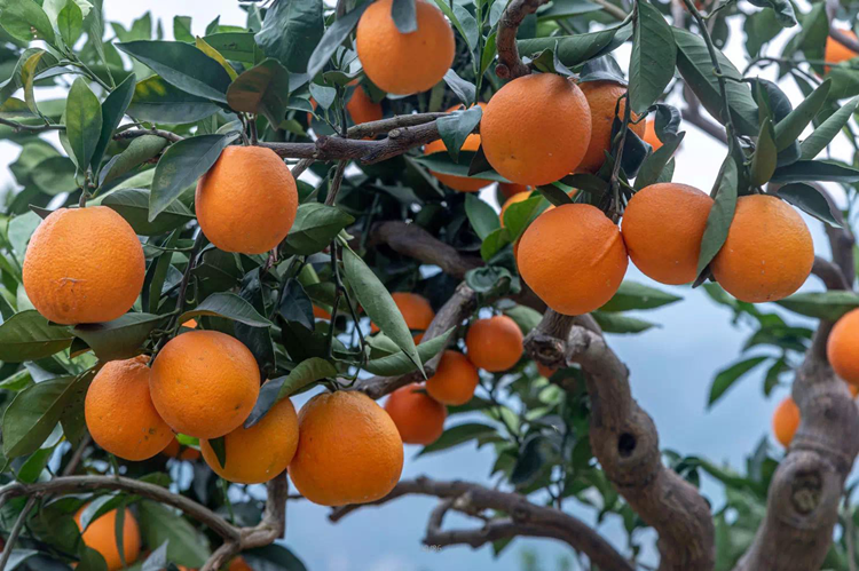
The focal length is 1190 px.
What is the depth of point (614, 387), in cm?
119.5
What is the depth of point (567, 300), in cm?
79.8
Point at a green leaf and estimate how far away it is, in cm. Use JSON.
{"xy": [379, 304], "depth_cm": 84.3}
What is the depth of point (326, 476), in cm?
83.5
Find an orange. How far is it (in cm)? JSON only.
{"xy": [84, 266], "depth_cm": 73.2}
